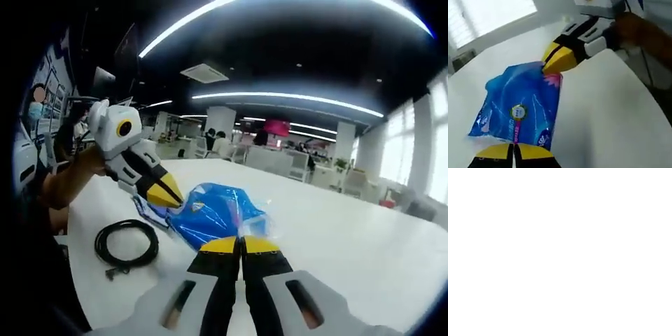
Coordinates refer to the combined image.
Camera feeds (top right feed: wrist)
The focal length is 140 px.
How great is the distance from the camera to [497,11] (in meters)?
1.84

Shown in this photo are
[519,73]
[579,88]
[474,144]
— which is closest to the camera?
[519,73]

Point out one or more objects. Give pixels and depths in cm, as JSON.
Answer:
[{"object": "white table", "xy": [611, 109], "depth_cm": 26.0}, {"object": "blue plastic bag", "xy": [519, 107], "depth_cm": 15.0}]

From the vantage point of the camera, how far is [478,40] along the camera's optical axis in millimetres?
2043

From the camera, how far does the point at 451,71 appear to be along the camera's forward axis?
1.70 meters

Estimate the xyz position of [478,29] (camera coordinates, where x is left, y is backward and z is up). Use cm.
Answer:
(129.3, -196.0, 91.4)

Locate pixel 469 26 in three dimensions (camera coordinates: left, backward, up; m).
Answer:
(1.462, -1.924, 0.983)

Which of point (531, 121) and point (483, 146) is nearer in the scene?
point (531, 121)

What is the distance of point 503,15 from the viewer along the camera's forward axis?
1.87 m

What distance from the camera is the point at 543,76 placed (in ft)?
0.60

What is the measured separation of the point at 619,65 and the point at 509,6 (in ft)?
6.58

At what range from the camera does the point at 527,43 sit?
0.96 metres

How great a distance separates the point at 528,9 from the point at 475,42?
109.3 centimetres

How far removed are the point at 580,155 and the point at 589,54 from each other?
0.14m

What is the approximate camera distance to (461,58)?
1716 millimetres

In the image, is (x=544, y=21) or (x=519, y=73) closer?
(x=519, y=73)

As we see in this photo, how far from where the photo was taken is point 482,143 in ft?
0.84
